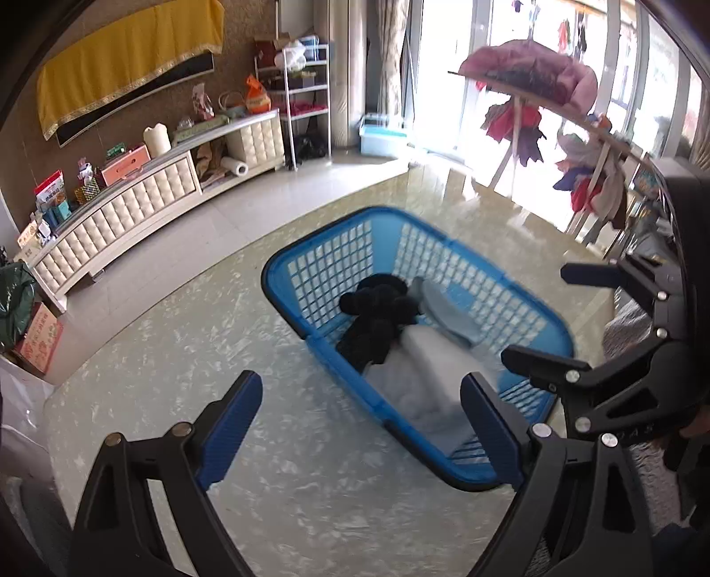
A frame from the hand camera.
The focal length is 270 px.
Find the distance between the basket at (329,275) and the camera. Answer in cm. 29.8
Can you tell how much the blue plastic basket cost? No, I can't tell its price from a photo.
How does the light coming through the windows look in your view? It is very bright, with the glass and the area outside looking washed out.
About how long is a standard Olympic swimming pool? An Olympic swimming pool is about 50 metres long.
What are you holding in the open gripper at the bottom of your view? Nothing
